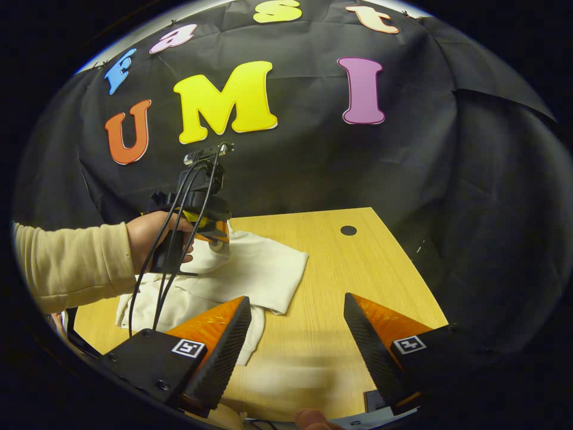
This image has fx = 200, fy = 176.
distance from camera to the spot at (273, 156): 67 centimetres
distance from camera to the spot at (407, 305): 33 centimetres
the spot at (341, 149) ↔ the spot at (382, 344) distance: 68 centimetres
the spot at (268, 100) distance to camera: 54 centimetres
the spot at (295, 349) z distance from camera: 29 centimetres
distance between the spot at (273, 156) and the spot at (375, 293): 59 centimetres
